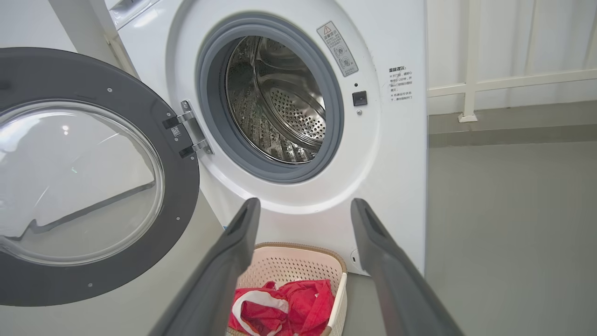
3D dist the cream basket at (285, 262) to the white washing machine at (272, 63): 581 millimeters
which nearer the white washing machine at (272, 63) vs the cream basket at (285, 262): the cream basket
estimated width of the printed notice at (401, 75): 29 millimeters
the printed notice at (401, 75) long side: 45 millimeters
